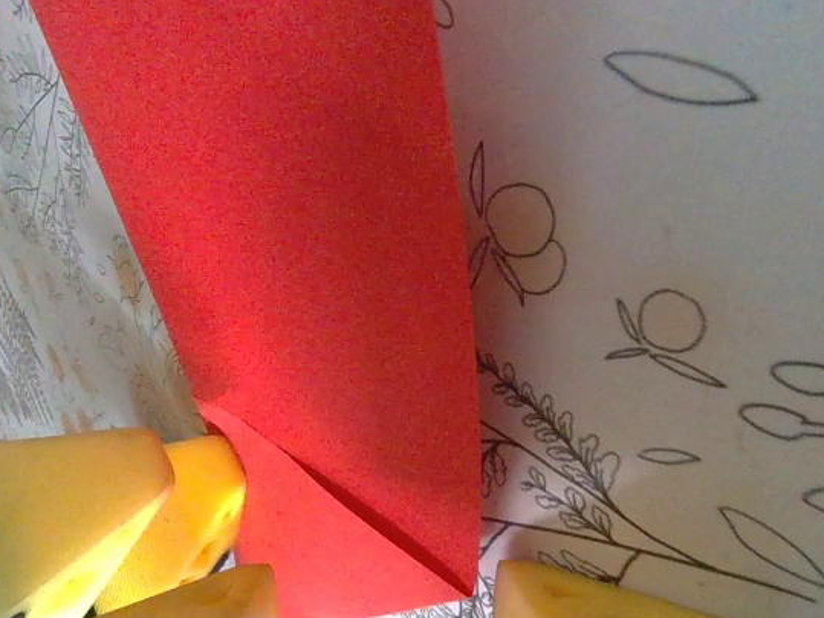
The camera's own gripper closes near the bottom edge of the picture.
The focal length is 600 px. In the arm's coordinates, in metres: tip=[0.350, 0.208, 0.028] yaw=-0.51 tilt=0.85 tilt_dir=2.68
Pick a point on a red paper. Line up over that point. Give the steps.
Red paper: pixel (268, 133)
Going straight down, the gripper lands at: (442, 551)
Error right in the picture ≈ -0.034 m
Error up in the picture ≈ 0.065 m
Picture right, in the arm's axes = (cos(yaw), sin(yaw)) = (cos(-0.51), sin(-0.51)) = (0.873, -0.488)
Picture up, in the arm's axes = (-sin(yaw), cos(yaw)) = (0.488, 0.873)
Move = error right × picture right + error up × picture up = -0.034 × (0.873, -0.488) + 0.065 × (0.488, 0.873) = (0.002, 0.073) m
New position = tip + move = (0.350, 0.208) + (0.002, 0.073) = (0.352, 0.281) m
Length of the move = √(0.002² + 0.073²) = 0.073 m
Lined up before the move (within 0.02 m)? 0.073 ≥ 0.02, so no
